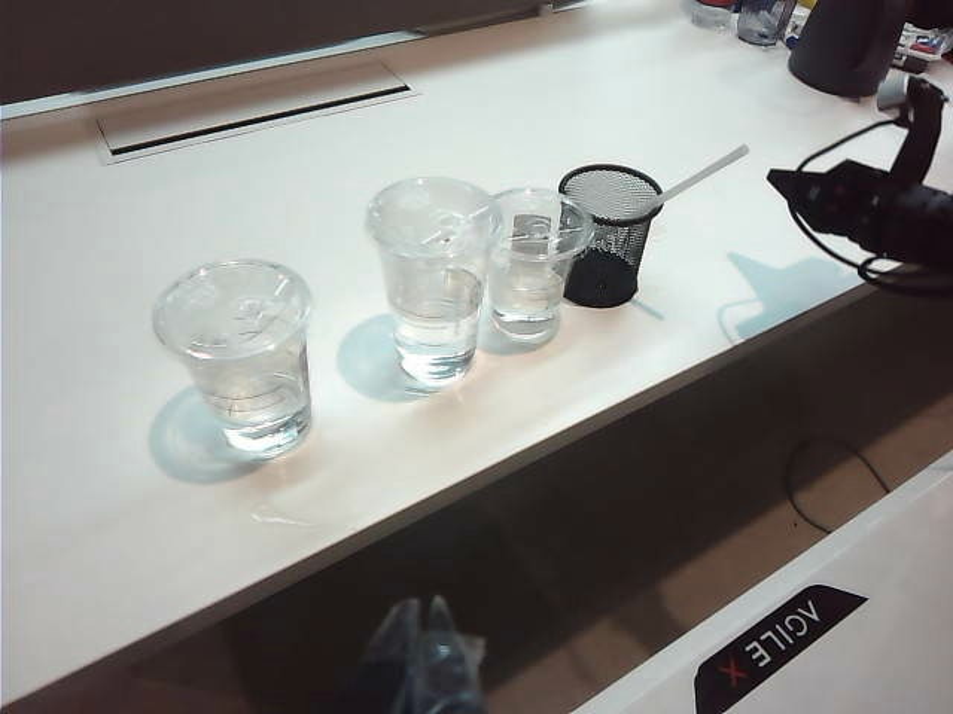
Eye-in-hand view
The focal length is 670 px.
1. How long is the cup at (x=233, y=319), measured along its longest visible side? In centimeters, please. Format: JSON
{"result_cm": 13.6}
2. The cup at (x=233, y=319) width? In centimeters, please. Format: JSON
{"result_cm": 7.9}
